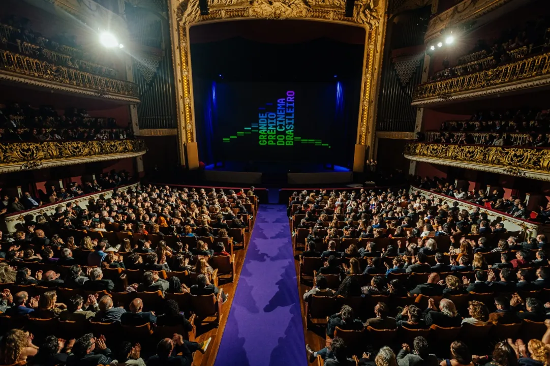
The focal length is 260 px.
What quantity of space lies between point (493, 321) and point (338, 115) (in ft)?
54.7

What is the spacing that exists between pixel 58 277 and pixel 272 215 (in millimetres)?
6929

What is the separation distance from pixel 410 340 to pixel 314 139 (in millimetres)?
16497

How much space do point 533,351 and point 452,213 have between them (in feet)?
20.0

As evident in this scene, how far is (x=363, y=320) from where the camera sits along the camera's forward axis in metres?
4.06

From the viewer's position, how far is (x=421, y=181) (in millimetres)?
13234

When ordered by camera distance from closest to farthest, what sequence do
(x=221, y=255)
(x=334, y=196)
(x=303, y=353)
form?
(x=303, y=353)
(x=221, y=255)
(x=334, y=196)

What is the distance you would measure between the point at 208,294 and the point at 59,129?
11341mm

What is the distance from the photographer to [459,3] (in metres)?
11.3

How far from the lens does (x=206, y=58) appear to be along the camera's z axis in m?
15.6

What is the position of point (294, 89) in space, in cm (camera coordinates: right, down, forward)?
(133, -657, 1820)

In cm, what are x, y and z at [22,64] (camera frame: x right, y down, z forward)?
(-868, -406, 894)

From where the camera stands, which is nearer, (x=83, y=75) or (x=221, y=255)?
(x=221, y=255)

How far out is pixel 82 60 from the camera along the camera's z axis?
39.0 ft

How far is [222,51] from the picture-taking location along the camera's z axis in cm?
1513

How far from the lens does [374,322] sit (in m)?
3.37

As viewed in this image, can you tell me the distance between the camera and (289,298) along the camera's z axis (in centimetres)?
527

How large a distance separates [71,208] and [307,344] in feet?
28.0

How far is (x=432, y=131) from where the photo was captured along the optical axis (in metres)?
13.1

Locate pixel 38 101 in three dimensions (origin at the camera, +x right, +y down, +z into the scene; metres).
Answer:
(-10.26, -3.52, 11.29)

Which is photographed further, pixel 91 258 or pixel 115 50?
pixel 115 50

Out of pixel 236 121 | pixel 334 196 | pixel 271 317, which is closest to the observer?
pixel 271 317

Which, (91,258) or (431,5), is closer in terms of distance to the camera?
(91,258)
